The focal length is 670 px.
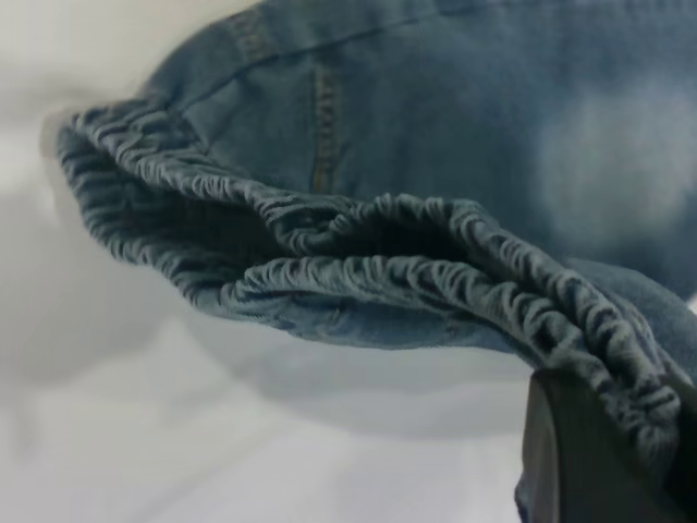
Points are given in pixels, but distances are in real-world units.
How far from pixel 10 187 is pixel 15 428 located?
10.1 centimetres

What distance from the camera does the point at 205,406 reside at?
12.81 inches

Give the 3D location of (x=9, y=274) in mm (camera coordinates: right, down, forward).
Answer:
(-141, 2, 274)

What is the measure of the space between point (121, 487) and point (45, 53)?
0.19 metres

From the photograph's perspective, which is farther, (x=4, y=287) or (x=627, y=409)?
(x=4, y=287)

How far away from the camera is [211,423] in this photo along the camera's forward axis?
1.074ft

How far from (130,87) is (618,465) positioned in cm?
26.2

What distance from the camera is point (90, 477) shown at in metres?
0.30

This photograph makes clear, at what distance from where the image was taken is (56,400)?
0.29 metres

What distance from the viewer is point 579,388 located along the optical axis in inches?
4.53

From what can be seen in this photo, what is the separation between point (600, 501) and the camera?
0.08 m

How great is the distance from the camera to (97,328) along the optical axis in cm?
29.6

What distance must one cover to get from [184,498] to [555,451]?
0.27 meters

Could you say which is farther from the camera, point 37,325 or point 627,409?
point 37,325

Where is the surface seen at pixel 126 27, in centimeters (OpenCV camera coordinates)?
(-9.8, -10.3, 28.7)

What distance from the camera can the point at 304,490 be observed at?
0.36m

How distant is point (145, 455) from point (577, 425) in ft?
0.84

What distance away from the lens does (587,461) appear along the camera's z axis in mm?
93

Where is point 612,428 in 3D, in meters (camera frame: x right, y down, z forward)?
(0.040, 0.025, 0.105)

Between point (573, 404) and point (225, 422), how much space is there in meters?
0.25
